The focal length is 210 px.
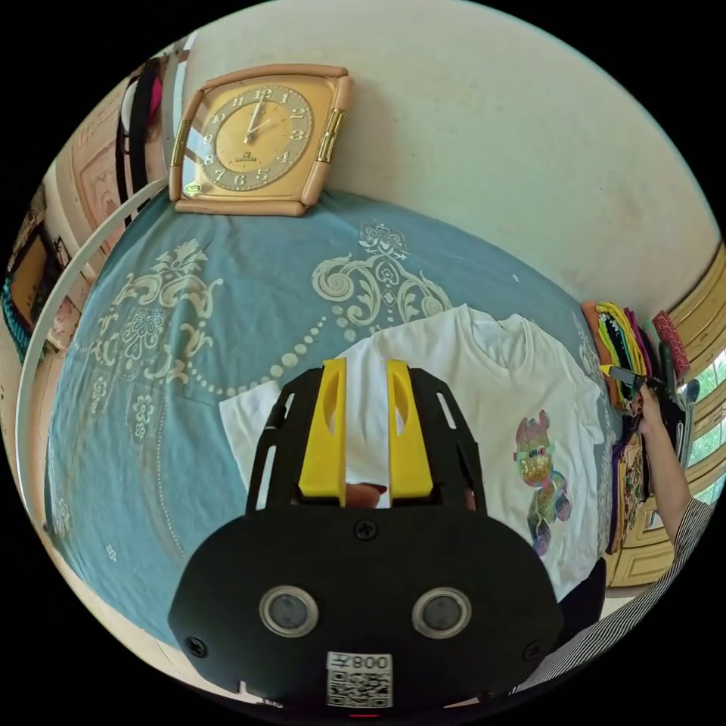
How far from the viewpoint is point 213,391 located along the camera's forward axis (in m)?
0.243

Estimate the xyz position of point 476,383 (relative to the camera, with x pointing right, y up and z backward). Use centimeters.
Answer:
(19.0, -2.5, -33.9)

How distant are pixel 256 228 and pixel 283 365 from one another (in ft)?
1.139

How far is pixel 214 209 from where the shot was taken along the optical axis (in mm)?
358

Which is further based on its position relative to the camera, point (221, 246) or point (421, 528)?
point (221, 246)

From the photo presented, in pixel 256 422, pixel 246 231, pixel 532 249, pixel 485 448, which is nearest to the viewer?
pixel 256 422

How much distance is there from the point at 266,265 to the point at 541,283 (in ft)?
2.992

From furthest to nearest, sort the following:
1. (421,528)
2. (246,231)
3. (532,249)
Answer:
(532,249) > (246,231) > (421,528)

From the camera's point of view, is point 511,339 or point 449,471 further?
point 511,339

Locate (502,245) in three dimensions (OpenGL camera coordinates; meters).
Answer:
(0.500, 0.454, -0.605)

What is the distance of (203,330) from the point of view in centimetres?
27.0

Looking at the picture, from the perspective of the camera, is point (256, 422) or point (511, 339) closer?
point (256, 422)

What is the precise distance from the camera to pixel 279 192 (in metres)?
0.374

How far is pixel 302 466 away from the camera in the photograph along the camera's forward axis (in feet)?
0.218

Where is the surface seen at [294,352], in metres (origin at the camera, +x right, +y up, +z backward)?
(-0.102, 0.024, -0.294)

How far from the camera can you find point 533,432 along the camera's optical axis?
337mm

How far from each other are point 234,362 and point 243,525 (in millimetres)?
272

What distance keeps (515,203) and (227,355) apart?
2.924 feet

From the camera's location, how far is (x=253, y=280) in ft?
1.057

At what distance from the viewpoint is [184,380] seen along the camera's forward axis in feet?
0.772

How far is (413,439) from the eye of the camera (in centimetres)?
7.7

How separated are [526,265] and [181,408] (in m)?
1.082

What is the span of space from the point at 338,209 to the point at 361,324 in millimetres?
363
